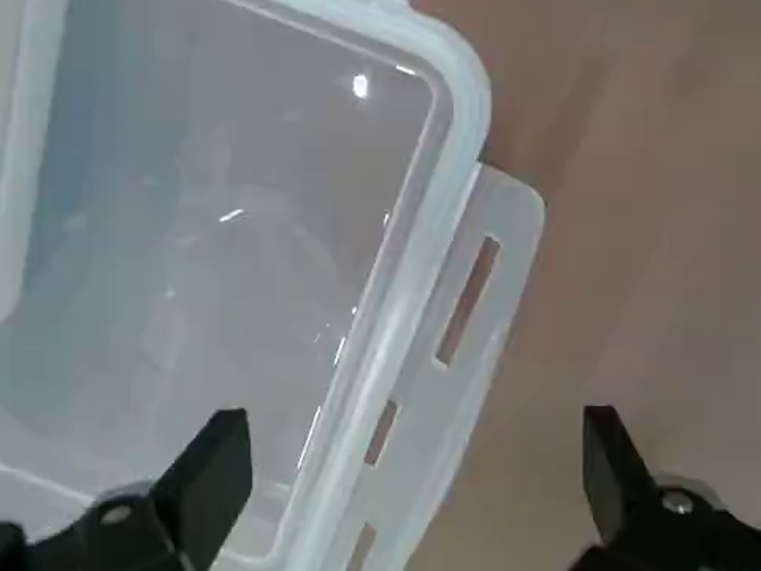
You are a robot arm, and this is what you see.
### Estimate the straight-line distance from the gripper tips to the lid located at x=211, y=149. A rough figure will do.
7 in

